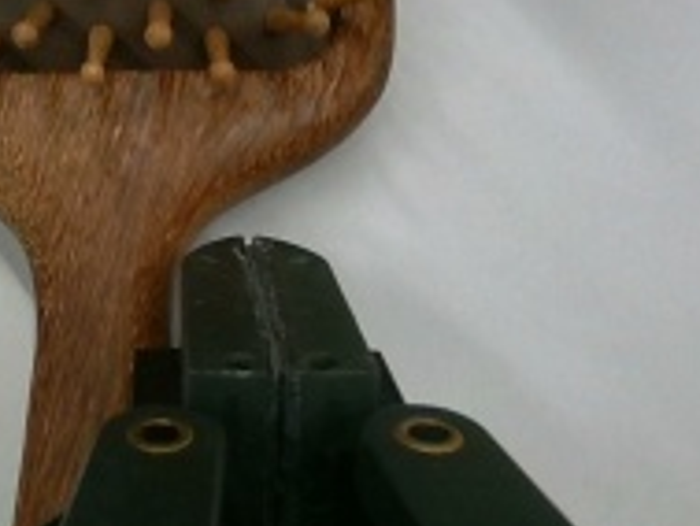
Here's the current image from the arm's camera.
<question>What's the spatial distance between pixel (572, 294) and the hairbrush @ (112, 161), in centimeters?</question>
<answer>7.1 cm</answer>
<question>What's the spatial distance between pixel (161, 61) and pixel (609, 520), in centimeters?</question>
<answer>8.9 cm</answer>
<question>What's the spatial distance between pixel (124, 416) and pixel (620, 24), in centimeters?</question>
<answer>11.4 cm</answer>
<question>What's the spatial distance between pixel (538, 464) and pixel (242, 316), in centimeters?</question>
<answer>5.8 cm</answer>
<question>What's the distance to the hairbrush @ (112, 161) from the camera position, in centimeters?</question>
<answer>10.3 cm</answer>
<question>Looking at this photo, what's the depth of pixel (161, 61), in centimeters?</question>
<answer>10.7 cm</answer>
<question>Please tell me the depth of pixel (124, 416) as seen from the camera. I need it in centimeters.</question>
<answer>6.8 cm</answer>
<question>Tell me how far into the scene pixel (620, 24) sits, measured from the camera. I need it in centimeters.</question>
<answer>14.6 cm</answer>
